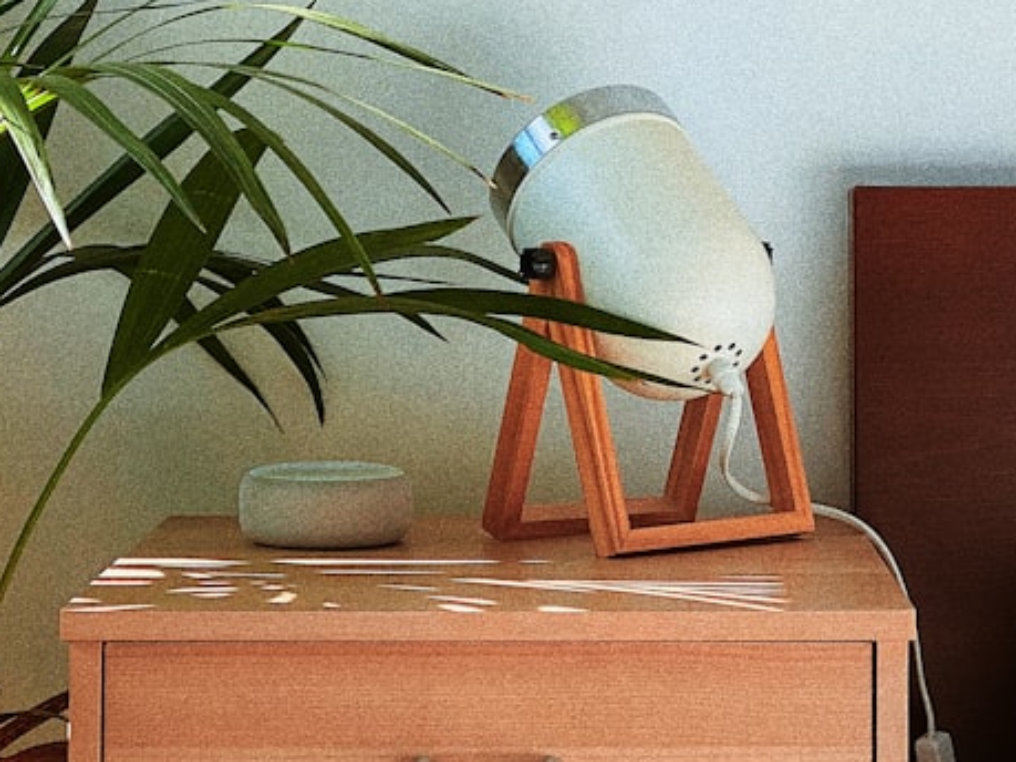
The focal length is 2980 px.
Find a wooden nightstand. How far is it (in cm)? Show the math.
Position in the image: (490, 690)
Edges: (78, 690), (902, 690)
Size in the image = 902 − 78 = 824 px
True size ≈ 41.2 cm
Distance = focal length × true size / size in the image = 2980 × 41.2 / 824 = 149.0 cm
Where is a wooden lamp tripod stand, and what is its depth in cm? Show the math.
Position in the image: (600, 448)
Edges: (503, 404), (809, 506)
Size in the image = √((809 − 503)² + (506 − 404)²) = 323 px
True size ≈ 17.7 cm
Distance = focal length × true size / size in the image = 2980 × 17.7 / 323 = 163.3 cm
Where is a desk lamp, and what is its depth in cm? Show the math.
Position in the image: (667, 277)
Edges: (596, 91), (676, 548)
Size in the image = √((676 − 596)² + (548 − 91)²) = 464 px
True size ≈ 24.9 cm
Distance = focal length × true size / size in the image = 2980 × 24.9 / 464 = 159.9 cm
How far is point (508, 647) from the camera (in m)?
1.489
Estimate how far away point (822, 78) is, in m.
1.818
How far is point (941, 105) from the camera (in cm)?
181.8
